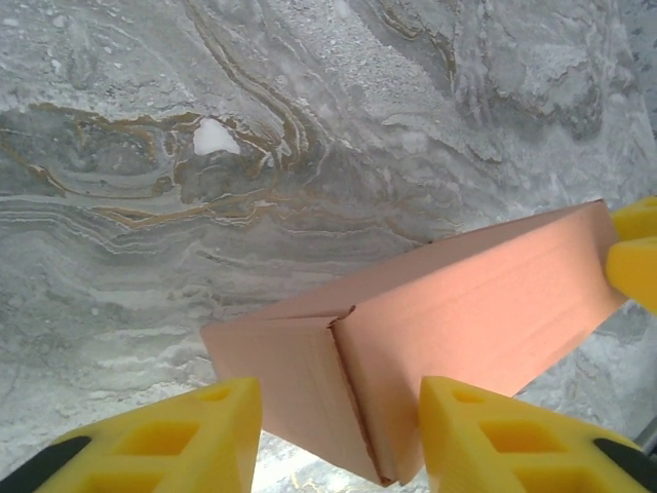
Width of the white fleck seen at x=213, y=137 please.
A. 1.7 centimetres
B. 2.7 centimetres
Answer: A. 1.7 centimetres
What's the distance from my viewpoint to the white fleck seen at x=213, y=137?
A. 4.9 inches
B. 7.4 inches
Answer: B. 7.4 inches
